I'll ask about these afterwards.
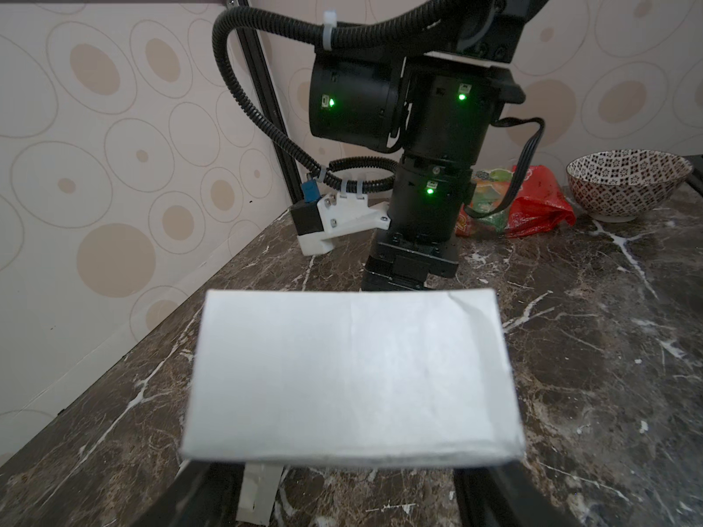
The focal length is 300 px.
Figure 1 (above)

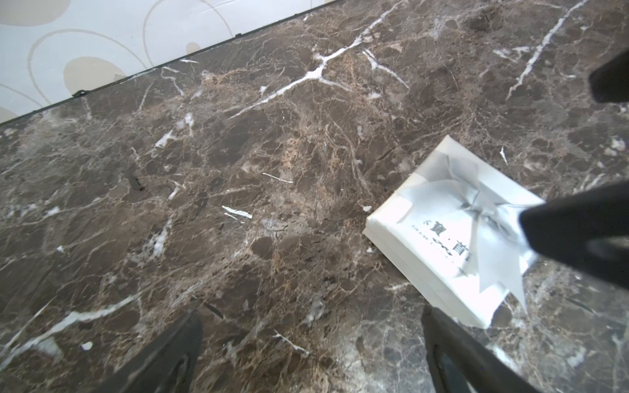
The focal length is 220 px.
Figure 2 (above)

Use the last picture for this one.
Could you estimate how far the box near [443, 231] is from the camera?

5.1 inches

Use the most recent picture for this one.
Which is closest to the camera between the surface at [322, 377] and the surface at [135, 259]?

the surface at [322, 377]

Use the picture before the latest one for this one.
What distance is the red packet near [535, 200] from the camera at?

15.4 inches

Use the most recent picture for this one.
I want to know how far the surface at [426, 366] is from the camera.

5.4 inches

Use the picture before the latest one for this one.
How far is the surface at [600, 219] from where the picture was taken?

15.7 inches

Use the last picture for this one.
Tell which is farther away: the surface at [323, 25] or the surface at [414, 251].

the surface at [323, 25]

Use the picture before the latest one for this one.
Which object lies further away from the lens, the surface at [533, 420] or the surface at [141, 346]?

the surface at [141, 346]

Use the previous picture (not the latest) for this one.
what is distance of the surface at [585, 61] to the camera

18.2 inches

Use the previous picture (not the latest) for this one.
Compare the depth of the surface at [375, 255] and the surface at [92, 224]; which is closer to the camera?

the surface at [375, 255]

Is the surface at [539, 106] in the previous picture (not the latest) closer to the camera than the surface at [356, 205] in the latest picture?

no

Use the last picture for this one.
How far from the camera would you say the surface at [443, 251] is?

5.0 inches

